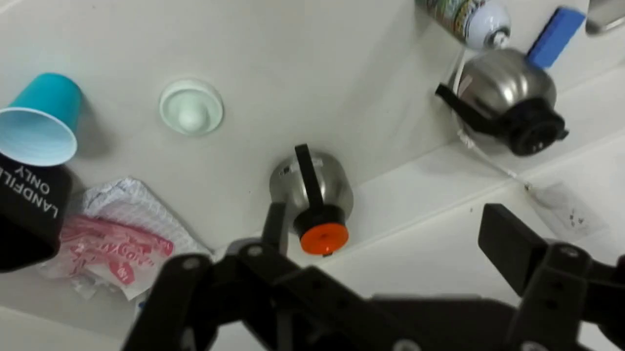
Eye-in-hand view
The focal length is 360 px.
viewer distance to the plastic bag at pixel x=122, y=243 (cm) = 69
